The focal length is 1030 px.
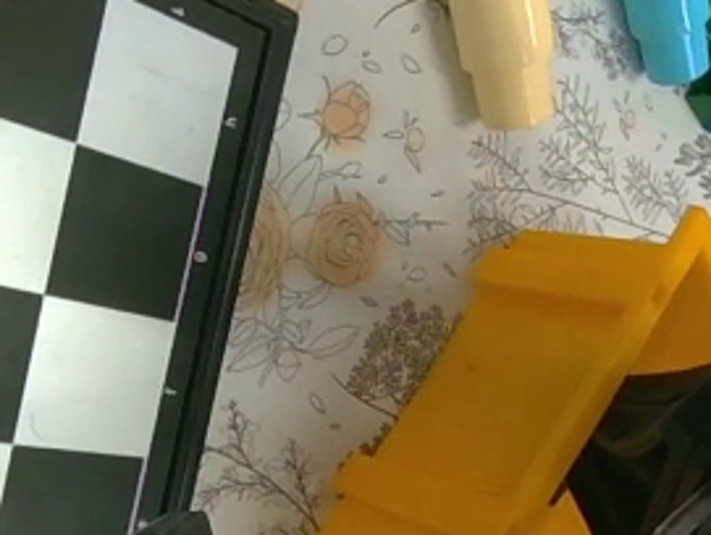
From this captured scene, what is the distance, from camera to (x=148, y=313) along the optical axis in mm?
265

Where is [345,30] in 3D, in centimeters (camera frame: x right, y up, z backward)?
(-0.2, 7.0, -32.2)

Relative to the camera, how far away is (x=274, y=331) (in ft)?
1.04

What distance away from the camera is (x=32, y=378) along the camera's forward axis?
247mm

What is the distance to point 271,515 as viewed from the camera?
0.32 metres

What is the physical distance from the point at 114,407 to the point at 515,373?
0.13 meters

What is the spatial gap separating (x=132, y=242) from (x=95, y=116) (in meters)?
0.03

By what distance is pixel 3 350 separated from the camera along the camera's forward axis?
0.24 metres

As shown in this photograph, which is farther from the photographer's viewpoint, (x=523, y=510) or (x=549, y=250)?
(x=549, y=250)

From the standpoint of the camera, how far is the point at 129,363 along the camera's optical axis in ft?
0.86

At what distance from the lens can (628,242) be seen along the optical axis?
33.2 centimetres

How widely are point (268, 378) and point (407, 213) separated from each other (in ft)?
0.24

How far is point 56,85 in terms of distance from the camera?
0.808 ft

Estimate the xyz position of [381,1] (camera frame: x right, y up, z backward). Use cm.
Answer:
(0.9, 8.0, -33.1)

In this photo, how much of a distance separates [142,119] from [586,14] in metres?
0.20

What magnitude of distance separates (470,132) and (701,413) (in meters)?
0.15

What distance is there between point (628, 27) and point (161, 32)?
0.22 metres

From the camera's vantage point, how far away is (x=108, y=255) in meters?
0.26

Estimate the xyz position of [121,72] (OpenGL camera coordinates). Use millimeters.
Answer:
(-54, 45, -256)
